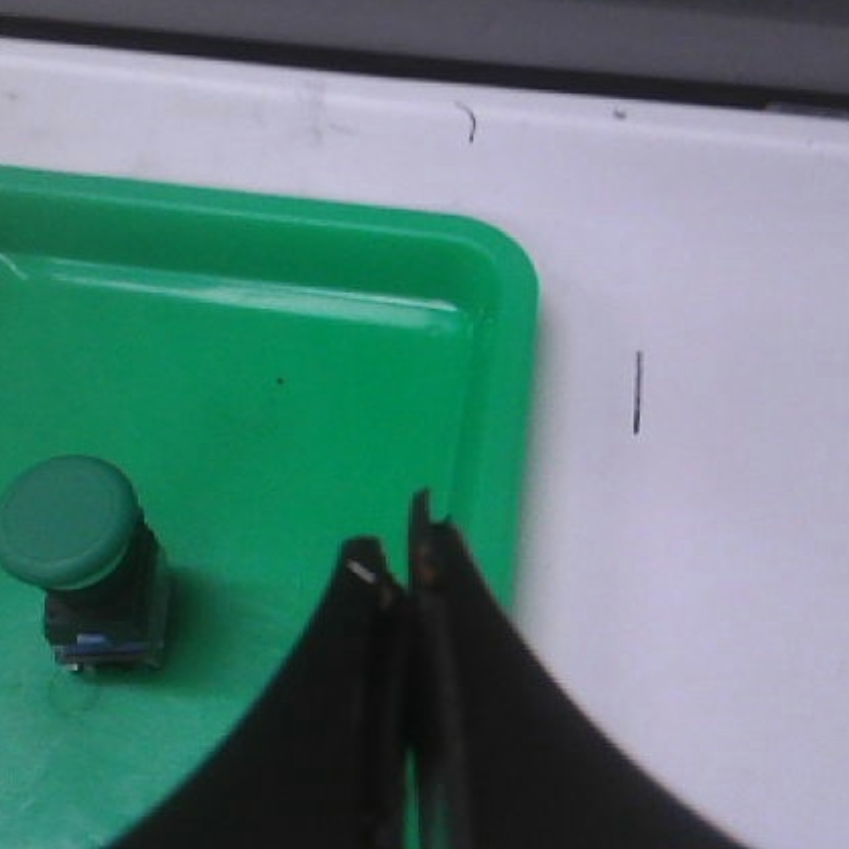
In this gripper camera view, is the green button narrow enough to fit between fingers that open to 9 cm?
yes
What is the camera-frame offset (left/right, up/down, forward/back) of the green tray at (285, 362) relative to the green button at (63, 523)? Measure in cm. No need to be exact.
5 right, then 4 up, then 12 forward
